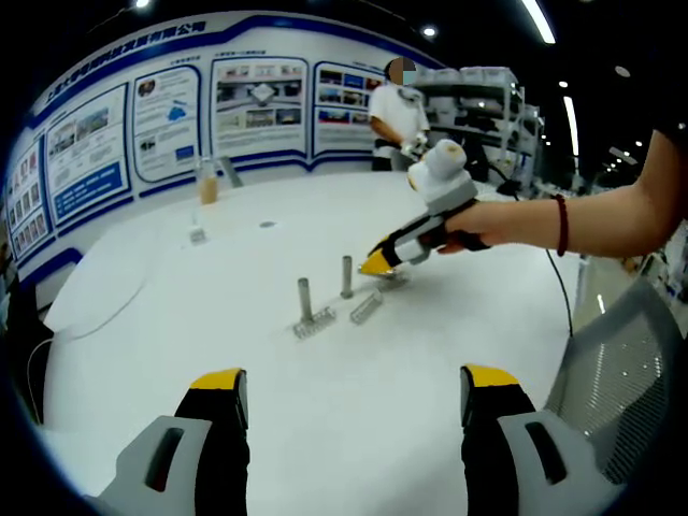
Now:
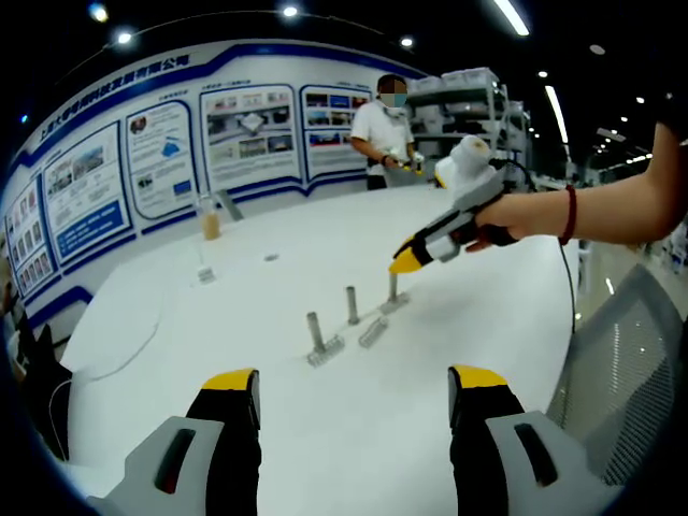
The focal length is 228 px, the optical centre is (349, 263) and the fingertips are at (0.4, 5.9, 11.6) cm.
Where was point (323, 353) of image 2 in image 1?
[311, 324]
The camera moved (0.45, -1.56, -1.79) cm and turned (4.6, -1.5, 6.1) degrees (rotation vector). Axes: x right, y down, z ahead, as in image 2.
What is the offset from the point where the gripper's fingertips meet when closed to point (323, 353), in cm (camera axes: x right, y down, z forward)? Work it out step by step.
In image 1: (311, 324)
Lens distortion: small
Corrected for the turn = (311, 324) rotated by (-4.6, 1.5, -6.1) degrees = (324, 347)
Parallax in y = 347 - 353 = -6 px, too small to triangulate
Depth by eye ≈ 26.8 cm
Right of the camera ≈ -3.3 cm
Down from the camera ≈ 11.2 cm
From the fingertips = (right, down, depth) - fingertips = (-3.3, 11.2, 26.8) - (0.4, 5.9, 11.6) = (-3.7, 5.3, 15.2) cm
Would the fingertips close on that exact spot? no
